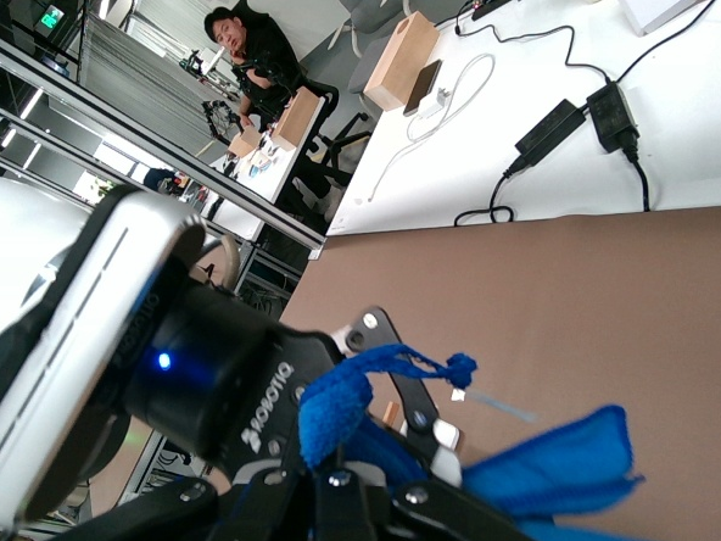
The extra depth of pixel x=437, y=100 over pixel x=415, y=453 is 97.7 cm.
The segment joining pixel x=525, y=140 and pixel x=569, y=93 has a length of 11.4 cm.
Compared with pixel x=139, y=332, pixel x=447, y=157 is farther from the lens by 83.1 cm.
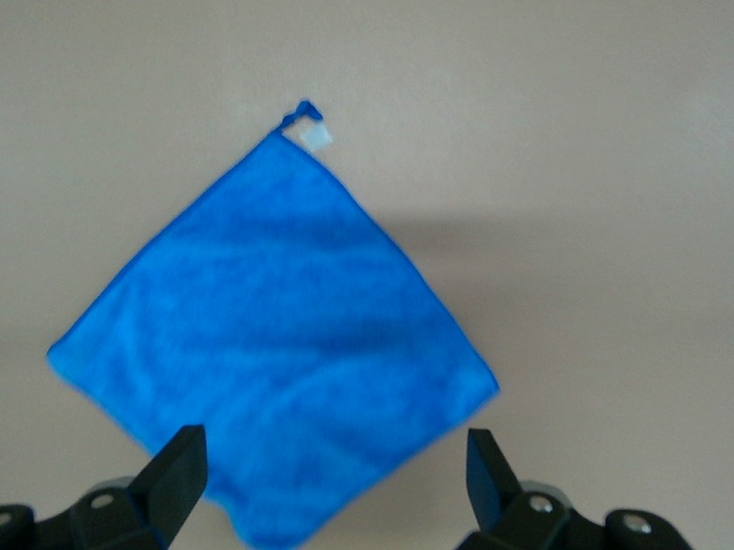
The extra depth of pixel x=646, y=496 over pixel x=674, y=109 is 7.0 cm.
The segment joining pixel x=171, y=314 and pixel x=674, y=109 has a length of 43.9 cm.
